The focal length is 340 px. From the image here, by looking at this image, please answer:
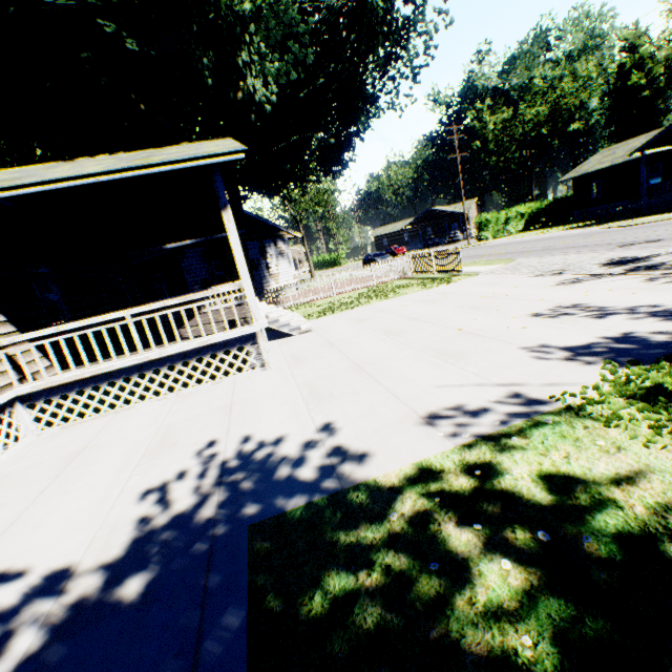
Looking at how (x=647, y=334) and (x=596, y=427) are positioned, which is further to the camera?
(x=647, y=334)

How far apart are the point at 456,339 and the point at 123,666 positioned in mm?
6392

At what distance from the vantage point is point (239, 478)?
3.83m

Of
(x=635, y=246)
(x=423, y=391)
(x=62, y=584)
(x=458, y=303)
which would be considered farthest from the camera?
(x=635, y=246)

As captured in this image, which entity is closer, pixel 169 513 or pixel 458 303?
pixel 169 513

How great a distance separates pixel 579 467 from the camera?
2.85 m

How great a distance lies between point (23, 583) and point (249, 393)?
12.7 feet

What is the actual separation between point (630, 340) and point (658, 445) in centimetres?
278

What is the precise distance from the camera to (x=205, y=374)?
8.75m

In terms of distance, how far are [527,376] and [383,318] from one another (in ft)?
19.6

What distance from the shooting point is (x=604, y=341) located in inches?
203

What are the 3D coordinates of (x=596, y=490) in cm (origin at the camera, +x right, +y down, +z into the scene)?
(201, 119, 259)

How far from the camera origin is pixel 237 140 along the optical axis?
49.5ft

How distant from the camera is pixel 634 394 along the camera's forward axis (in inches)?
141

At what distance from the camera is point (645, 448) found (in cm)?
289

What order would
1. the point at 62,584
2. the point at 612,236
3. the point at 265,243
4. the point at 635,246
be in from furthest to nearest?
the point at 265,243
the point at 612,236
the point at 635,246
the point at 62,584

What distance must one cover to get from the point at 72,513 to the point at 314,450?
9.45 ft

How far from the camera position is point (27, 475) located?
5.21 metres

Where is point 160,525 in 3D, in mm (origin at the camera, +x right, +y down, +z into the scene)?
(-1754, 1890, 3352)

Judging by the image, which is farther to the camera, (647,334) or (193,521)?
(647,334)

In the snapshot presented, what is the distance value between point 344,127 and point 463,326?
1336cm

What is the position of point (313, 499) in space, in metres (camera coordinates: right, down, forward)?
(-0.22, 1.56, 3.21)

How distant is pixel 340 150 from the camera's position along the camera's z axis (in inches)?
711
